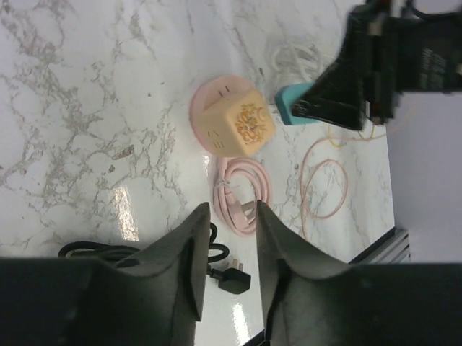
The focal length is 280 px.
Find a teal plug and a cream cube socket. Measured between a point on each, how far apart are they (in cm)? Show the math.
Teal plug: at (289, 94), depth ≈ 30.4 cm
Cream cube socket: at (236, 125), depth ≈ 28.2 cm
Difference in the image plane ≈ 6.9 cm
Depth difference = 30.4 - 28.2 = 2.2 cm
Straight-line distance = √(difference in the image plane² + depth difference²) = √(6.9² + 2.2²) = 7.2 cm
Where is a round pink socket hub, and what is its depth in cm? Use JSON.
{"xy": [219, 88], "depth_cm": 34.0}
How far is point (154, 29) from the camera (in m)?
0.319
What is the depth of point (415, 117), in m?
0.690
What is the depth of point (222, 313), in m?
0.381
